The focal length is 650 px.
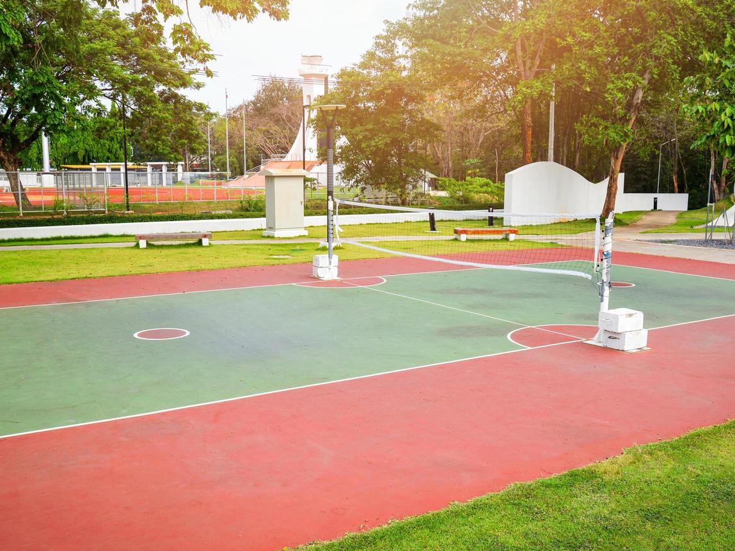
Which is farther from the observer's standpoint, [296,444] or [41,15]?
[41,15]

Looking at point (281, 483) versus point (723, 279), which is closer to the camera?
point (281, 483)

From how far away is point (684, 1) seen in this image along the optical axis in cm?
2708

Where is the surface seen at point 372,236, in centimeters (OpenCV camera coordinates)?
(23, -165, 2773)

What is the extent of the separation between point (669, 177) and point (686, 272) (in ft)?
133

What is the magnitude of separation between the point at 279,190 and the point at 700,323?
18293 mm

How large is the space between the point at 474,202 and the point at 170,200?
18529mm

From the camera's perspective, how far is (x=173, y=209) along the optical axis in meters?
35.0

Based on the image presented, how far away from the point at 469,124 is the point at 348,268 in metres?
46.3

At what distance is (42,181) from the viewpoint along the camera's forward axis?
2953 centimetres

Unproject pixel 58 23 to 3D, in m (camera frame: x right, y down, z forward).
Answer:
(-9.64, -7.86, 20.38)

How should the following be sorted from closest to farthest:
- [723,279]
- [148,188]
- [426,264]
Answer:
[723,279]
[426,264]
[148,188]

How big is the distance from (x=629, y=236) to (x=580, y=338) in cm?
2114

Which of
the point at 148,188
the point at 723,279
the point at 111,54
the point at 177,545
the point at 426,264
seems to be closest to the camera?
the point at 177,545

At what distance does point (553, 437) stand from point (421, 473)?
157cm

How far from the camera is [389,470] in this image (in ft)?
18.8

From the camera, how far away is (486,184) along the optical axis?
42.8 metres

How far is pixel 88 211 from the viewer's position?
3067 cm

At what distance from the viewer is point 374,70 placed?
4143cm

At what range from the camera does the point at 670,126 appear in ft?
164

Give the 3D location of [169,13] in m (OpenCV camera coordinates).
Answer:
(-5.18, -6.87, 17.02)

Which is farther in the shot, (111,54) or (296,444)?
(111,54)

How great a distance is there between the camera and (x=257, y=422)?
6.90 metres
